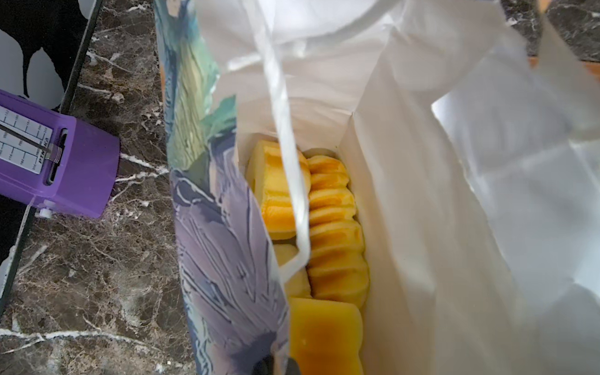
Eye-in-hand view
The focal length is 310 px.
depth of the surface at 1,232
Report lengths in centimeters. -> Maybe 34.8 cm.
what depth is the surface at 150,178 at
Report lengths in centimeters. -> The camera is 34.5 cm from the surface at 150,178.
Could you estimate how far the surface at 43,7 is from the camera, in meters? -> Estimated at 0.376 m.
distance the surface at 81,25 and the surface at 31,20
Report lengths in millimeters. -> roughly 86 mm
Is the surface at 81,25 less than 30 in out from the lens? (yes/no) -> yes
